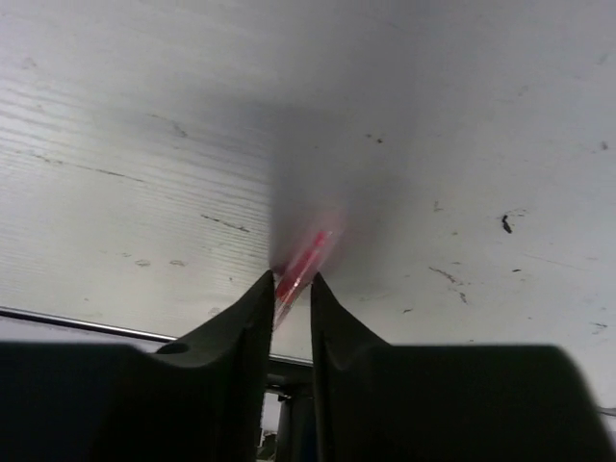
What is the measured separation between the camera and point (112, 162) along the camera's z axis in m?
0.102

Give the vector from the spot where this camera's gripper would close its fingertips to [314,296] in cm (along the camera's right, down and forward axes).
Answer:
(0.8, 0.3, -2.6)

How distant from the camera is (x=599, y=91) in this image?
7.2cm

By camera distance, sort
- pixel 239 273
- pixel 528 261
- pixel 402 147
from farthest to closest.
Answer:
pixel 239 273, pixel 528 261, pixel 402 147

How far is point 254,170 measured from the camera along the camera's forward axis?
3.92 inches

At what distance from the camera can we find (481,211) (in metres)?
0.105

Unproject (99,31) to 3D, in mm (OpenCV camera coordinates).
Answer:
(-40, -39, 71)

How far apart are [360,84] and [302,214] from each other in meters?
0.047

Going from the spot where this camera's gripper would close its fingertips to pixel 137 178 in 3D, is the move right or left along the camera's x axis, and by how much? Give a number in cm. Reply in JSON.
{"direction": "left", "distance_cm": 4.2}

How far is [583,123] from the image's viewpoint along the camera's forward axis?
0.256 feet

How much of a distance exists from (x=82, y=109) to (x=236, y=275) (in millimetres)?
84

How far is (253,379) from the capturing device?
87 mm

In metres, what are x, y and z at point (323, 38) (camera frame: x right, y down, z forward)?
(0.003, -0.036, 0.068)

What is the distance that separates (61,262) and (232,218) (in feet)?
0.302

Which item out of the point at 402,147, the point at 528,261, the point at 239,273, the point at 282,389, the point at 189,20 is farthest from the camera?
the point at 282,389

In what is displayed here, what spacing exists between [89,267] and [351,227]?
0.383 feet

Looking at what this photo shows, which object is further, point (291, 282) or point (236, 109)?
point (291, 282)

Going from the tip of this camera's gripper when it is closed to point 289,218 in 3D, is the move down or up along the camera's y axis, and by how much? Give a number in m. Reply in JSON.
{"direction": "up", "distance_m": 0.022}

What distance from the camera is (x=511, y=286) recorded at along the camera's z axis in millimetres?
140

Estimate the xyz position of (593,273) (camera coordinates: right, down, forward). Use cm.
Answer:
(9.7, 1.3, 12.7)

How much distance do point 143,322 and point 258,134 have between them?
17.1 centimetres

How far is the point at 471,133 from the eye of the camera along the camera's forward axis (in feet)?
0.272

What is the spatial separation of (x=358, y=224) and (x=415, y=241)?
0.020 meters

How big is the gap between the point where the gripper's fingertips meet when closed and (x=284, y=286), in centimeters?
0.9

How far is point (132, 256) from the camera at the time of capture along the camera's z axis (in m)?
0.148
